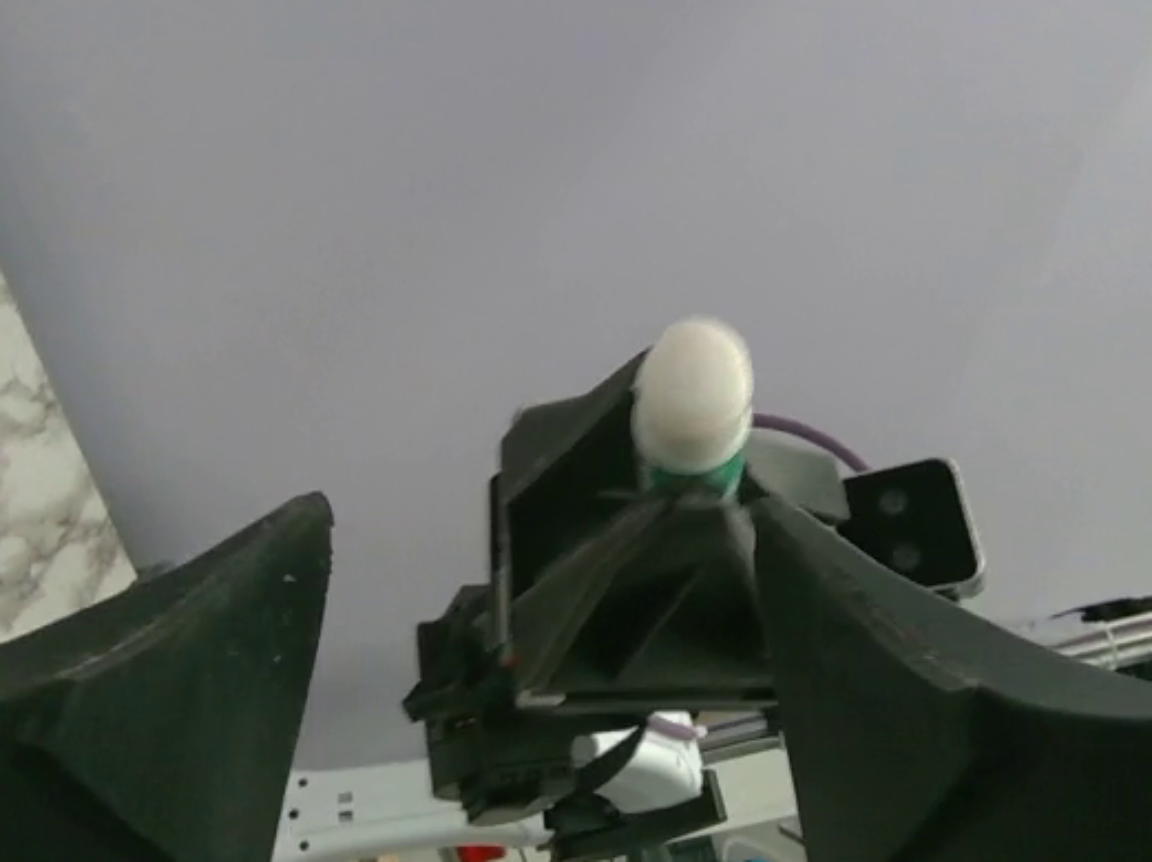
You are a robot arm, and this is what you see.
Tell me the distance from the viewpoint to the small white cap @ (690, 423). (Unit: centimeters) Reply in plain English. The distance between the lens and the small white cap @ (690, 423) is 15.3 cm.
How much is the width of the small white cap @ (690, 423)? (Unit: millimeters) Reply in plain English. The small white cap @ (690, 423) has a width of 21 mm.
